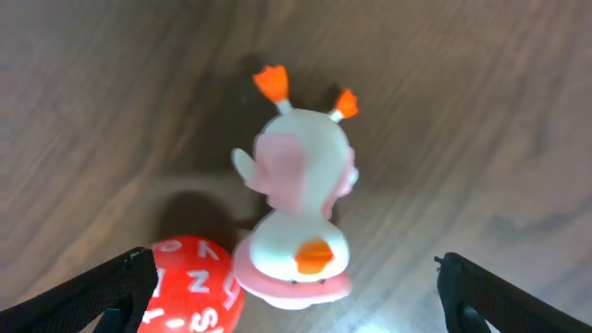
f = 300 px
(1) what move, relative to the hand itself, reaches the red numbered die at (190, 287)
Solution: Left: 49 mm, then down: 39 mm, then forward: 32 mm
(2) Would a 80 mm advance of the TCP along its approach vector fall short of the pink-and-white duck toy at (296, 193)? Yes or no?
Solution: No
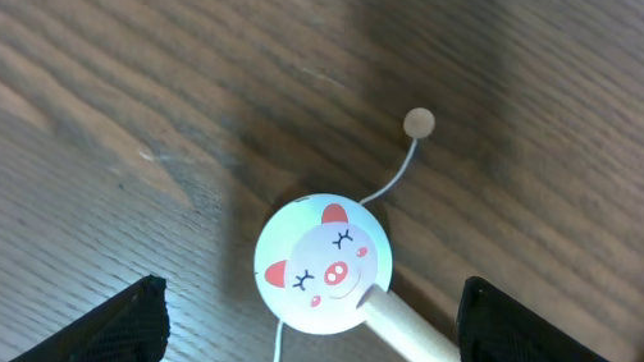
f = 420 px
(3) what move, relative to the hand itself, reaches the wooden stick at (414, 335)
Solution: Right: 40 mm, then down: 54 mm, then forward: 36 mm
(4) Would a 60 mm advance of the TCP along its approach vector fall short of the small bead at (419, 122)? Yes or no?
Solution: Yes
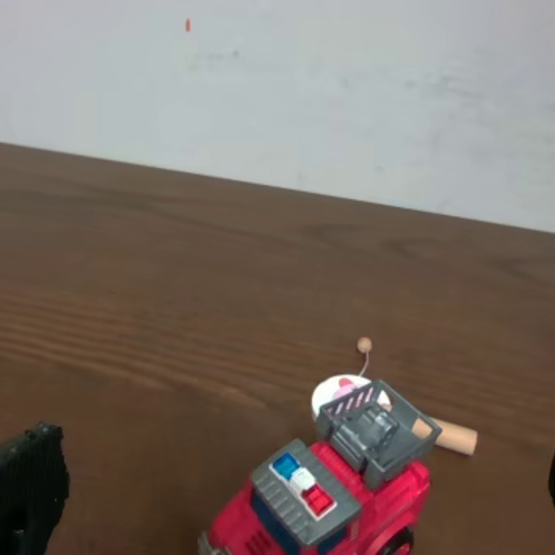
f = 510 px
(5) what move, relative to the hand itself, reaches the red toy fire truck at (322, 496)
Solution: Right: 8 mm, then down: 91 mm, then forward: 67 mm
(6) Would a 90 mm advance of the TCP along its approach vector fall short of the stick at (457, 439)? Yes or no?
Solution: Yes
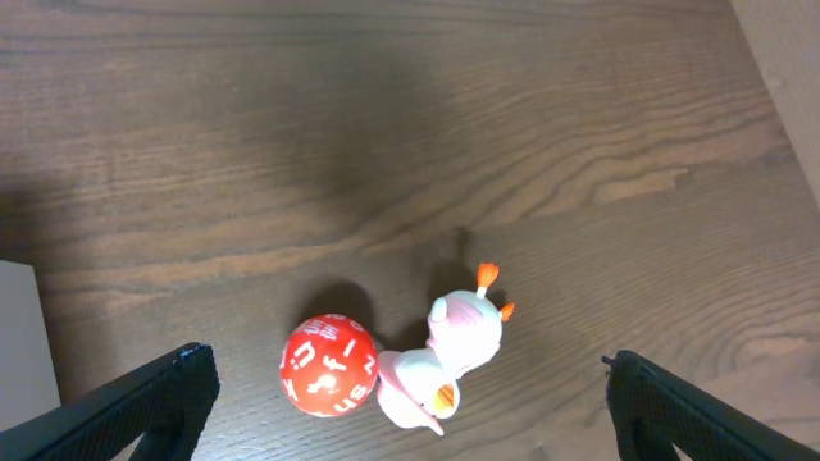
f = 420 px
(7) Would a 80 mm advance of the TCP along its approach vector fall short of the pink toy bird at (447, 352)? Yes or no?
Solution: Yes
